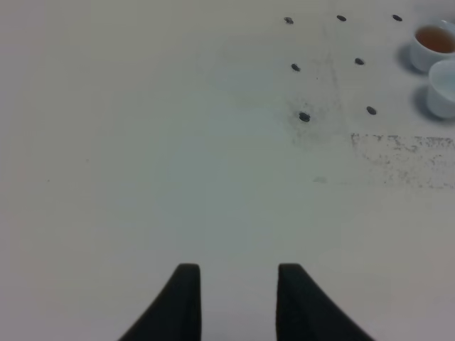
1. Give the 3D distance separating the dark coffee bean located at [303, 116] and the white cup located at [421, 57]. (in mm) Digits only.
147
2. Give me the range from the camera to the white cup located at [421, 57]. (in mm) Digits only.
464
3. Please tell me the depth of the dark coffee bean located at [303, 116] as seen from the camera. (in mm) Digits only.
441
